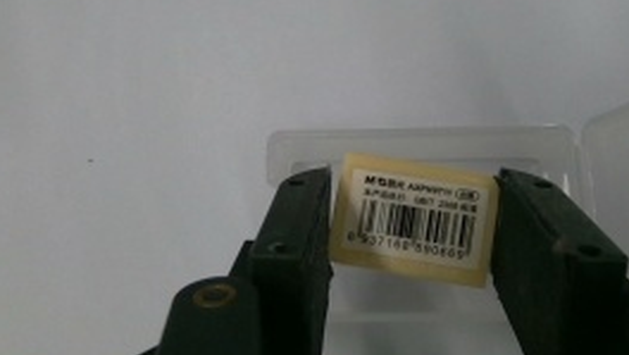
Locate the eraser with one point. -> 410,215
